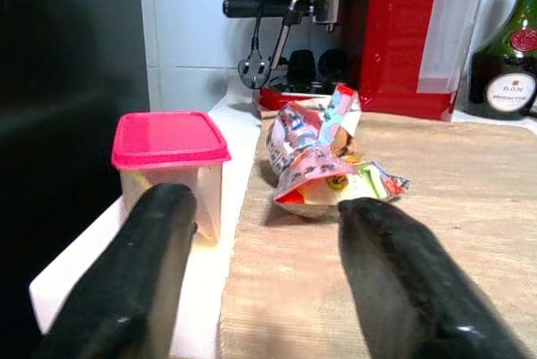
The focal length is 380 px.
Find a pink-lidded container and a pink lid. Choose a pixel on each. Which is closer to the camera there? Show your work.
Pink-lidded container: pixel (159, 147), depth ≈ 20.5 cm
Pink lid: pixel (182, 131), depth ≈ 23.3 cm
Compare the depths: 20.5 < 23.3
Answer: pink-lidded container
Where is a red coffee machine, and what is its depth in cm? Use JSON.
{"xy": [402, 7], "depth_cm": 42.7}
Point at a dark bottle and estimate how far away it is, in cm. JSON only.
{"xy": [504, 65], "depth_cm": 52.2}
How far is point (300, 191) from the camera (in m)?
0.231
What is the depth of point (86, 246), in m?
0.226
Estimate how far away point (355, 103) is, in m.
0.459
